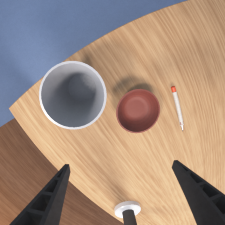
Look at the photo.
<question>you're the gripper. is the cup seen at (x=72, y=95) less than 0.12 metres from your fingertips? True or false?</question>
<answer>false</answer>
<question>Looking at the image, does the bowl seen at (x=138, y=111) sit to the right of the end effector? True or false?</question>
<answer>true</answer>
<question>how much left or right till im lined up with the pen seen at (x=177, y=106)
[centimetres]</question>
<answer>15.2 centimetres to the right</answer>
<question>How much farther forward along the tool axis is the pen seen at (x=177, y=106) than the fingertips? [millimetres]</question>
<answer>185 millimetres</answer>
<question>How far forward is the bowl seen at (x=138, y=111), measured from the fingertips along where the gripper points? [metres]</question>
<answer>0.187 metres</answer>
